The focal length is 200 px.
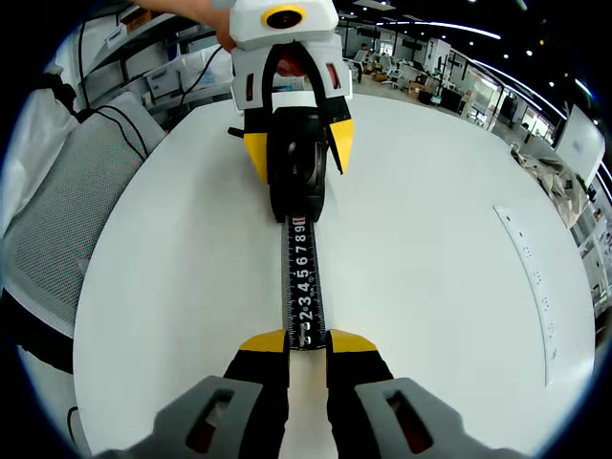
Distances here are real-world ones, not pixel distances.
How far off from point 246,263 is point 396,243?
5.08 inches

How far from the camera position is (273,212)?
185 mm

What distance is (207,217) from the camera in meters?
0.182

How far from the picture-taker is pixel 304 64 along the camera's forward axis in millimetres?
124

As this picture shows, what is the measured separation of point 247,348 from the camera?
79 millimetres

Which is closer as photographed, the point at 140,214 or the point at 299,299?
the point at 299,299

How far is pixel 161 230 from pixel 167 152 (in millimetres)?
197

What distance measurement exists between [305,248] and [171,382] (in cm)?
15.1

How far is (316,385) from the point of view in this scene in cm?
10.4

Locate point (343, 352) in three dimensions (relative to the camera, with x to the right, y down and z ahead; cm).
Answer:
(1.5, 5.2, 7.9)

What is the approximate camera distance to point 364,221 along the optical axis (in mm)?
182

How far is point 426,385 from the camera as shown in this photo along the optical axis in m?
0.098

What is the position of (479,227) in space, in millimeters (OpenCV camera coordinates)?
(209, -12, 185)

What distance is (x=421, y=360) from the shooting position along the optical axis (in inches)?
4.35

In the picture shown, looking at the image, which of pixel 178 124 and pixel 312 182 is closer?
pixel 312 182

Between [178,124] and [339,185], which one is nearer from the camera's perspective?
[339,185]

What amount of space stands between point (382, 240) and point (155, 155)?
1.287 ft
